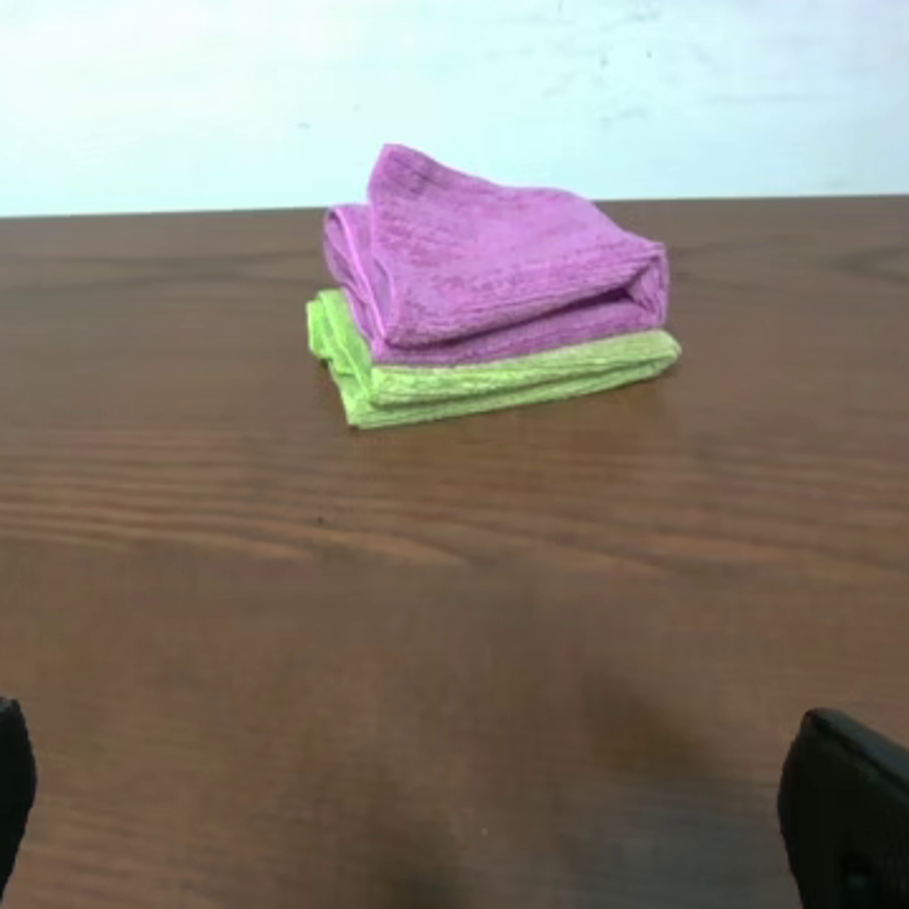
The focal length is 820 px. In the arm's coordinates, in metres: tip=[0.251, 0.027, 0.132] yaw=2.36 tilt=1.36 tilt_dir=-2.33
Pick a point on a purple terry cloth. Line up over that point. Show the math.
Purple terry cloth: at (491, 273)
Going straight down, the gripper lands: below the picture
Error right in the picture ≈ 0.034 m
Error up in the picture ≈ 0.286 m
Picture right, in the arm's axes = (cos(yaw), sin(yaw)) = (cos(2.36), sin(2.36)) = (-0.710, 0.704)
Picture up, in the arm's axes = (-sin(yaw), cos(yaw)) = (-0.704, -0.710)
Move = error right × picture right + error up × picture up = 0.034 × (-0.710, 0.704) + 0.286 × (-0.704, -0.710) = (-0.225, -0.179) m
Target = tip + move = (0.251, 0.027) + (-0.225, -0.179) = (0.026, -0.152) m
Length of the move = √((-0.225)² + (-0.179)²) = 0.288 m
Lined up before the move (within 0.02 m)? 0.288 ≥ 0.02, so no
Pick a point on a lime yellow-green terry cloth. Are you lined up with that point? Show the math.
Lime yellow-green terry cloth: at (397, 395)
Going straight down, the gripper lands: below the picture
Error right in the picture ≈ -0.011 m
Error up in the picture ≈ 0.254 m
Picture right, in the arm's axes = (cos(yaw), sin(yaw)) = (cos(2.36), sin(2.36)) = (-0.710, 0.704)
Picture up, in the arm's axes = (-sin(yaw), cos(yaw)) = (-0.704, -0.710)
Move = error right × picture right + error up × picture up = -0.011 × (-0.710, 0.704) + 0.254 × (-0.704, -0.710) = (-0.171, -0.188) m
Target = tip + move = (0.251, 0.027) + (-0.171, -0.188) = (0.080, -0.161) m
Length of the move = √((-0.171)² + (-0.188)²) = 0.254 m
Lined up (within 0.02 m)? 0.254 ≥ 0.02, so no
